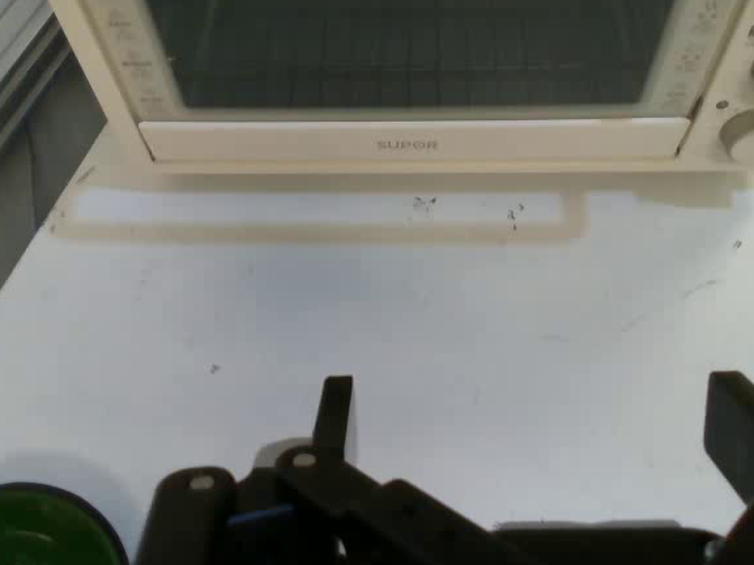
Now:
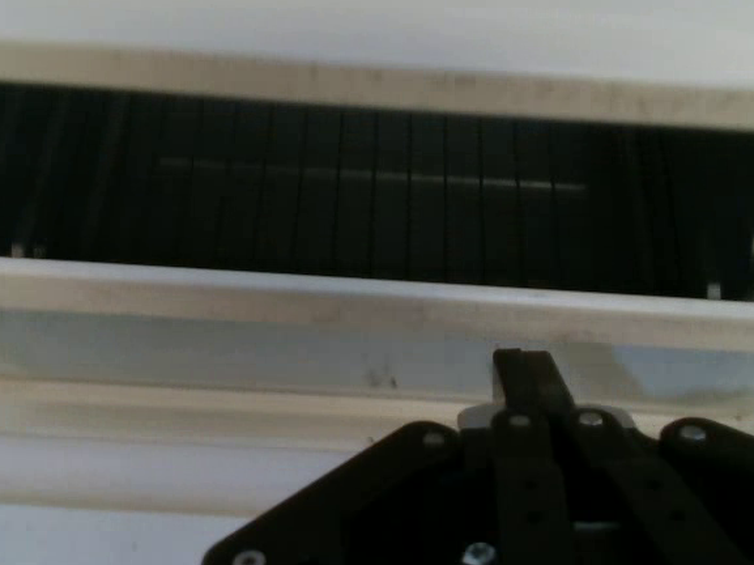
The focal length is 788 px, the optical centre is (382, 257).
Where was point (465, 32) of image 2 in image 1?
out of view
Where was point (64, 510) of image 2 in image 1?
[203, 247]
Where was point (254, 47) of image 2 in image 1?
out of view
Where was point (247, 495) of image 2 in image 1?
[332, 234]
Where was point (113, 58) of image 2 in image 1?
out of view
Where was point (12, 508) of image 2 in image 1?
[166, 247]
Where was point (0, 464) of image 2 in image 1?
[156, 223]
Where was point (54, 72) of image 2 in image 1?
out of view
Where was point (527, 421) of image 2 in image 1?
on the gripper
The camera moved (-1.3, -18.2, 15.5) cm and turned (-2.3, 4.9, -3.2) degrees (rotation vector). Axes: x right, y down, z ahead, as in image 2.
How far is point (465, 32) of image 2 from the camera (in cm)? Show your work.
Match in image 1: out of view, so can't triangulate
Estimated depth ≈ 21.7 cm
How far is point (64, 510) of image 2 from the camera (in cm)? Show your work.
Match in image 1: (203, 247)
Lens distortion: small
Corrected for the turn = (203, 247) rotated by (2.3, -4.9, 3.2) degrees = (132, 203)
Parallax in y = 203 − 510 = -307 px
Pixels from centre = 203 − 257 = -54 px
Depth = (focal length × move down − pixels from centre × move ahead) ÷ parallax = (788 × (-18.2) − (-54) × 15.5) ÷ (-307) = (-14341.6 − (-837)) ÷ (-307) = -13504.6 ÷ (-307) = 44.0 cm
